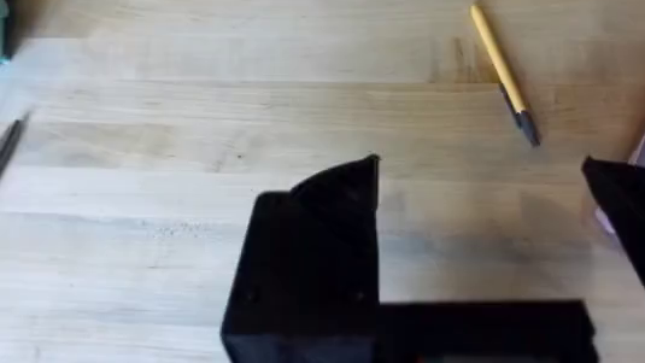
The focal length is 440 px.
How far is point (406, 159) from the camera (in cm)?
40.2
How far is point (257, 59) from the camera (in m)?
0.44
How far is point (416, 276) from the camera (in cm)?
38.0
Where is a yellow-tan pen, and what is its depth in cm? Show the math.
Pixel: (515, 103)
Edge pixels: (473, 5), (535, 146)
Apparent size = √((535 - 473)² + (146 - 5)²) = 154 px
Actual size ≈ 14.6 cm
Depth = focal length × actual size / apparent size = 440 × 14.6 / 154 = 41.7 cm
